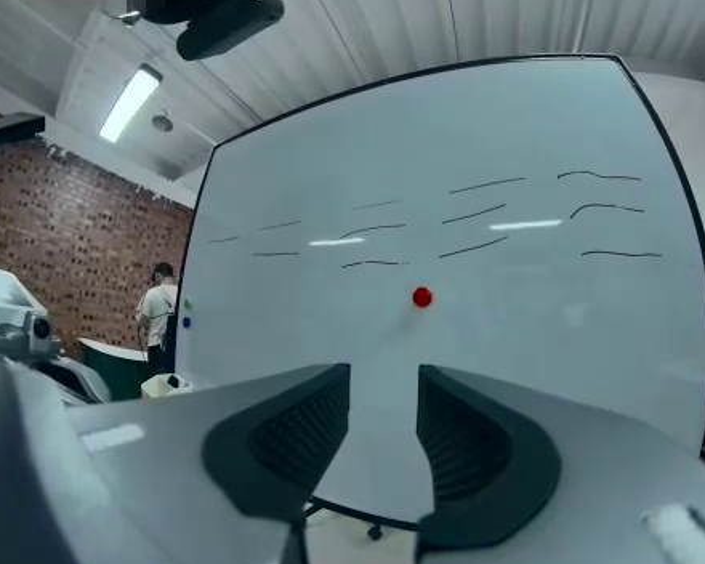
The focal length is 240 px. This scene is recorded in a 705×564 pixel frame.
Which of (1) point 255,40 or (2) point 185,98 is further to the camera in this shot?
(2) point 185,98

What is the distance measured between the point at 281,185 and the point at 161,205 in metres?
3.560

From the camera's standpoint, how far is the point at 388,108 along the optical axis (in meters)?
0.428

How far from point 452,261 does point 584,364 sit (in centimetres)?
24.0

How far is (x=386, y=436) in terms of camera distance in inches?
13.67

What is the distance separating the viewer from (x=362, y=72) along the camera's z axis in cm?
144.7

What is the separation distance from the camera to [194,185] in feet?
9.959

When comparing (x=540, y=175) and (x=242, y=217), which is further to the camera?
(x=242, y=217)

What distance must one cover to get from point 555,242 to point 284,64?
2.119 meters

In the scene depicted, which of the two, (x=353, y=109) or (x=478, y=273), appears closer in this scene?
(x=478, y=273)

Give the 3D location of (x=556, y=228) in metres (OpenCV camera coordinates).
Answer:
(0.295, -0.070, 0.273)

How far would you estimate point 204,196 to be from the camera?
672mm

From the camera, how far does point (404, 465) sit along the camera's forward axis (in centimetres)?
32.9

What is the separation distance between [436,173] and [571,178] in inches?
8.80

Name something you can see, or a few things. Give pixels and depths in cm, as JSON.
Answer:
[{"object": "small round red magnet", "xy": [423, 298], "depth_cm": 34.8}, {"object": "large white whiteboard", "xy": [539, 324], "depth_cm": 27.5}]

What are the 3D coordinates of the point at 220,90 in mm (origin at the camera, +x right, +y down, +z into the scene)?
(-1217, -1613, 1615)

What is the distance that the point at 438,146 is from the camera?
1.211 feet

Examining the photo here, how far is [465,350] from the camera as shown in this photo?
316 millimetres
